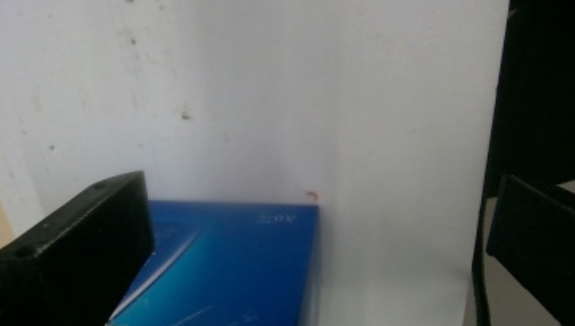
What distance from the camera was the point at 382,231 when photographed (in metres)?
0.319

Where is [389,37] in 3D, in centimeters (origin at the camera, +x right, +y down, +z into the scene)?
(7.7, -9.5, 26.3)

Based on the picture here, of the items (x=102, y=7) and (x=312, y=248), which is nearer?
(x=312, y=248)

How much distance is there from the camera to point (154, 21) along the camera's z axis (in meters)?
0.288

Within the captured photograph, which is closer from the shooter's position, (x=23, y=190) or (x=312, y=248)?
(x=312, y=248)

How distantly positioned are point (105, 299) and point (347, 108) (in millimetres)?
242

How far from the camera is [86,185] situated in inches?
14.05

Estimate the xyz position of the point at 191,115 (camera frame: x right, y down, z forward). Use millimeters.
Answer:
(-86, -43, 311)

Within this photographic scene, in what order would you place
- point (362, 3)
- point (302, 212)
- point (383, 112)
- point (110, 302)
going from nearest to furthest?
1. point (110, 302)
2. point (362, 3)
3. point (383, 112)
4. point (302, 212)

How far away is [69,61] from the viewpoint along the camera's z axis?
0.312 metres

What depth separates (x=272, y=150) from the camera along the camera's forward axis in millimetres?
309

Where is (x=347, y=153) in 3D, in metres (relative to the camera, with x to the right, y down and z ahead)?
(0.051, -0.008, 0.299)

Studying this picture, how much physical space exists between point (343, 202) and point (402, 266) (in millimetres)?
87

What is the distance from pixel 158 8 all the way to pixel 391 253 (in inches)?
11.74

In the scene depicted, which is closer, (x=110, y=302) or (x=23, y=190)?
(x=110, y=302)

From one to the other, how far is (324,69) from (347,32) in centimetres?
3.2

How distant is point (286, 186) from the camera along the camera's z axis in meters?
0.320

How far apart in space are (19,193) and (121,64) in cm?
20.5

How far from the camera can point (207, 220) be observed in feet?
0.994

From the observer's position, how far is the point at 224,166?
323mm

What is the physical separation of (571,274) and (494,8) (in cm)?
23.7

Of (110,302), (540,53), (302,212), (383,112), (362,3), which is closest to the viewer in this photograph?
(110,302)

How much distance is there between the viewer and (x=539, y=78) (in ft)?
1.158
